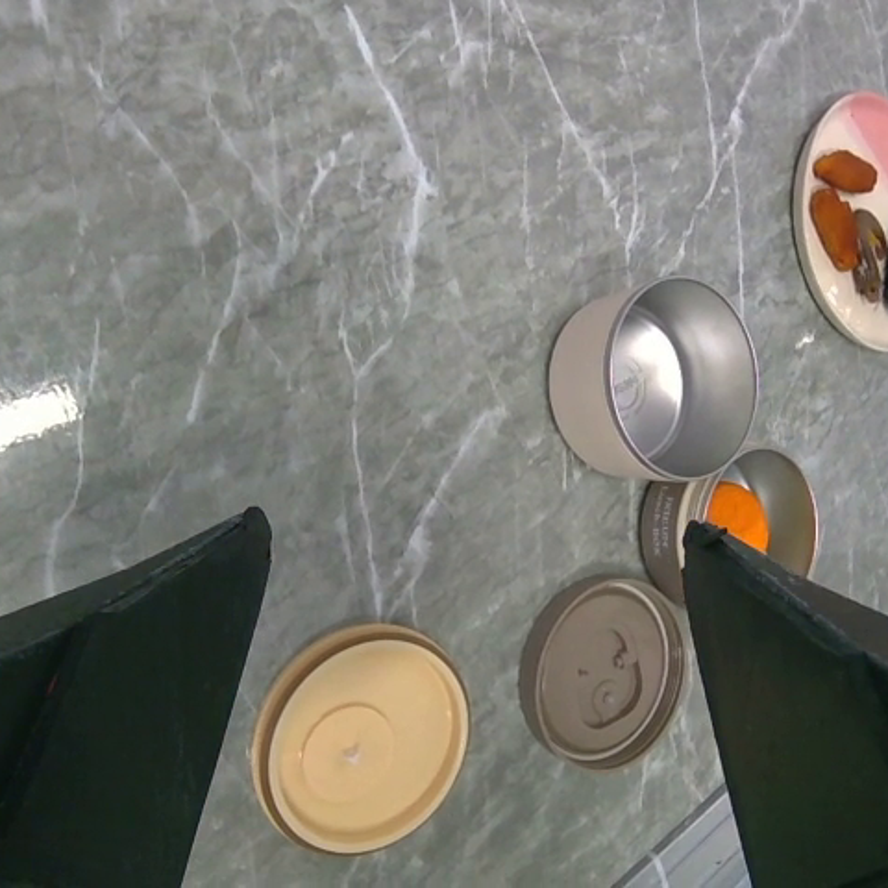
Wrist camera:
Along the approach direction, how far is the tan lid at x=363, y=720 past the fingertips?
4.3 cm forward.
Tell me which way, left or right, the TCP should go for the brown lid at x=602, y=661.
Should be right.
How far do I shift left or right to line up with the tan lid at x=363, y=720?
Approximately 6.4 cm to the left.
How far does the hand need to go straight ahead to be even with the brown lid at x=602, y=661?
10.2 cm forward.
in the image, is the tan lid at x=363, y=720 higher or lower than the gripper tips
The tan lid at x=363, y=720 is lower in the image.
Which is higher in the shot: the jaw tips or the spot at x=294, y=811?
The jaw tips are higher in the shot.
